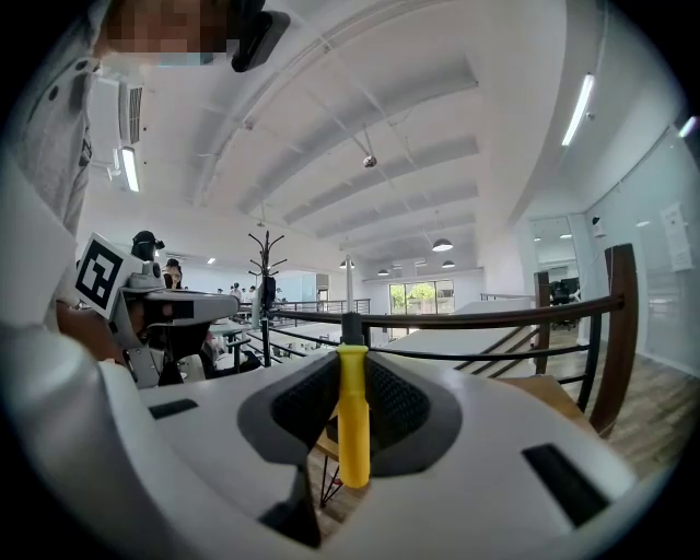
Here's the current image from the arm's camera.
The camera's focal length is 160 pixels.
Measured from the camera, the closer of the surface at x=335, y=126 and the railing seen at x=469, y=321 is the railing seen at x=469, y=321.
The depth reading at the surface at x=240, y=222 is 4.53 meters.
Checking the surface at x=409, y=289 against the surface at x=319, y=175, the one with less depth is the surface at x=319, y=175.
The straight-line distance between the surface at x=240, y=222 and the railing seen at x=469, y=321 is 5.93 meters.
